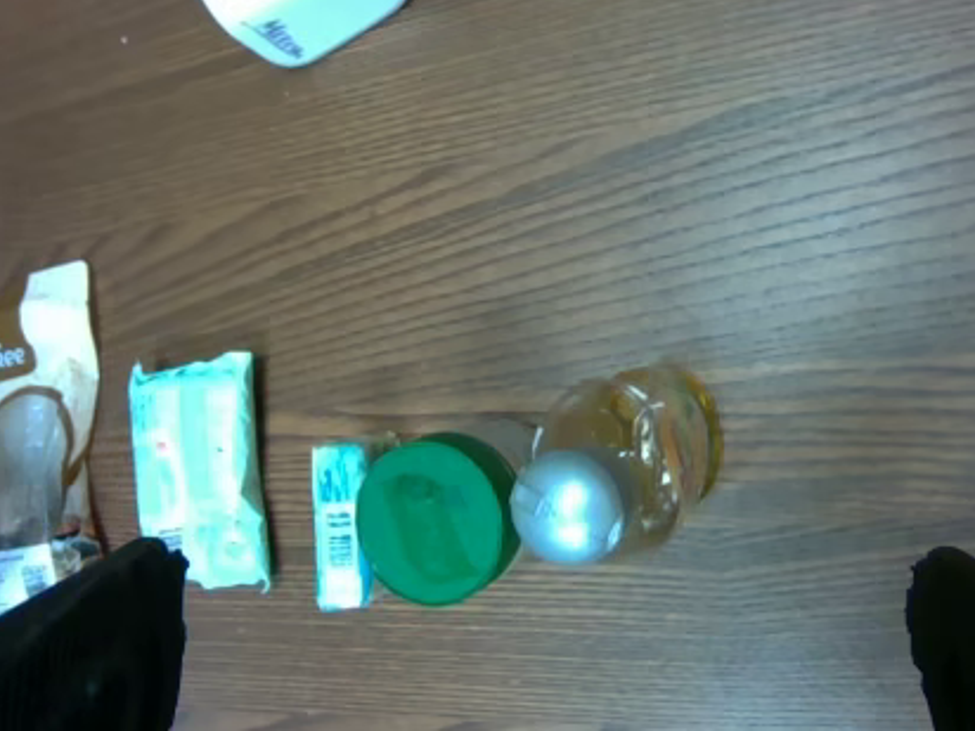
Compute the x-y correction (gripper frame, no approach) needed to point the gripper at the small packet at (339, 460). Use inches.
Left: 4.2 inches and down: 5.6 inches
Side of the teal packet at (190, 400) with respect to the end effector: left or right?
Left
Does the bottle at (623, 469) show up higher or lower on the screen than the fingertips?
Higher
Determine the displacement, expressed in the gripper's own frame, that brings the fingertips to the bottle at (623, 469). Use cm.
Right: 1.6 centimeters, down: 6.1 centimeters and forward: 10.5 centimeters
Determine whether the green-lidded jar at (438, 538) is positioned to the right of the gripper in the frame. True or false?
False
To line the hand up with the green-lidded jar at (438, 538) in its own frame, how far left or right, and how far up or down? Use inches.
Left: 2.0 inches and down: 5.5 inches
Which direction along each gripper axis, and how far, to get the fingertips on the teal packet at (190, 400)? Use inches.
Left: 8.0 inches, down: 5.8 inches and forward: 10.9 inches
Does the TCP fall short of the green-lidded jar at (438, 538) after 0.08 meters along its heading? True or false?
True
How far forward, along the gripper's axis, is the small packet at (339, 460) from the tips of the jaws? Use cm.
21.9 centimeters
